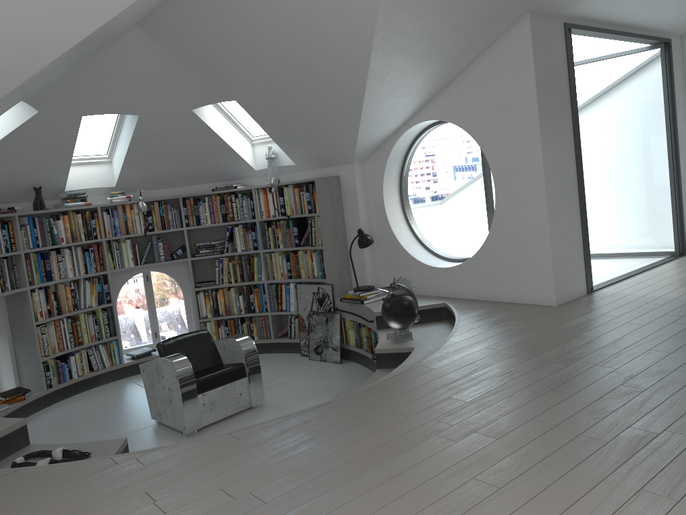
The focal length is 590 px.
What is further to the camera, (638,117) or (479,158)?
(479,158)

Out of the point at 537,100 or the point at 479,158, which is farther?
the point at 479,158

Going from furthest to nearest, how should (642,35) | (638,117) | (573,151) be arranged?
(638,117), (642,35), (573,151)

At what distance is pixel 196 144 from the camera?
684 centimetres

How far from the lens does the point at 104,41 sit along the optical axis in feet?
15.1

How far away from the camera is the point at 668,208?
84.7 feet

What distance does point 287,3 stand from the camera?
4290 millimetres

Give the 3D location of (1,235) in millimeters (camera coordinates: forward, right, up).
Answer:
(5954, -3429, 40)

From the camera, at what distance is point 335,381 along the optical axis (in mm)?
5958

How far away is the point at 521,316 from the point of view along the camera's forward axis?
4.86 metres

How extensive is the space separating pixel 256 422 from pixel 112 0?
11.5ft

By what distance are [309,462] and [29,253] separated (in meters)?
4.89

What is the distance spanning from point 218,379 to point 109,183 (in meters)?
3.18

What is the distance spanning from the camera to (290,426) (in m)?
3.13

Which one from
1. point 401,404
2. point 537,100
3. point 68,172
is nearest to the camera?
point 401,404

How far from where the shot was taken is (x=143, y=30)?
5.33 m

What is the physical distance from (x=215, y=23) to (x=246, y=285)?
339cm

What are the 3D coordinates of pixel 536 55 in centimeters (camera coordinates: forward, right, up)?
(491, 160, 152)

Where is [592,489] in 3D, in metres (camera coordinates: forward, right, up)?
(2.19, 0.92, -0.92)

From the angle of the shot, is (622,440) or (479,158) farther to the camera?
(479,158)

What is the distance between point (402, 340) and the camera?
5144 mm

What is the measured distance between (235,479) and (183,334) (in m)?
3.20

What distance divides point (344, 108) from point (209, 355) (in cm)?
264
